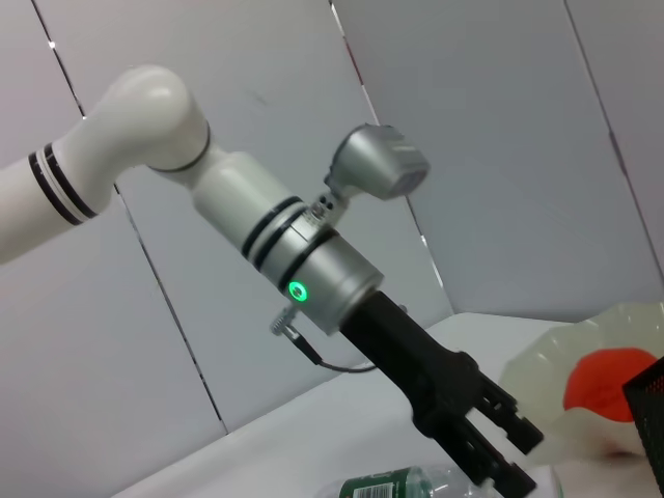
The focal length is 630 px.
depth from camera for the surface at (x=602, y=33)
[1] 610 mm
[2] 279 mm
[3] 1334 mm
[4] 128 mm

[1]

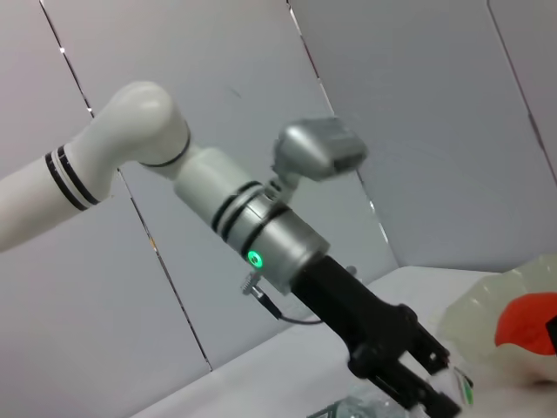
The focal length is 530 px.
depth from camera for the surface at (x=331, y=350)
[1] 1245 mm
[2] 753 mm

[2]

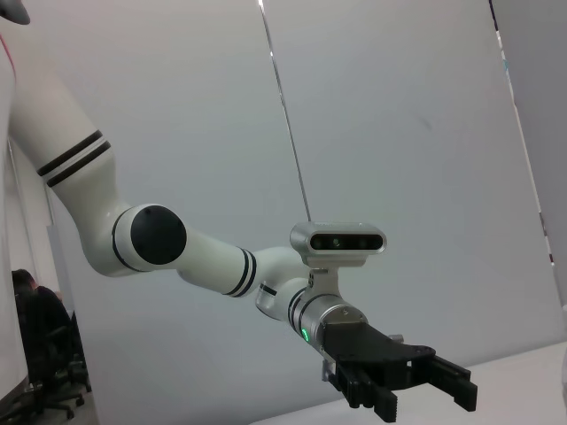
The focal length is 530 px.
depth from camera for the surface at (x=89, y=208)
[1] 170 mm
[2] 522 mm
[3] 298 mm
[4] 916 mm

[2]

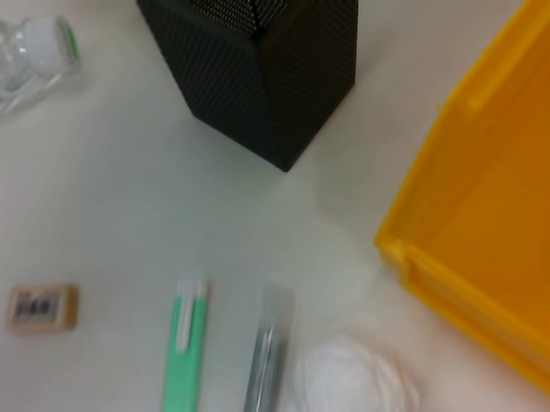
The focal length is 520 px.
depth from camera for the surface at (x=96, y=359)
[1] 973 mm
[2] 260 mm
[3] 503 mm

[2]

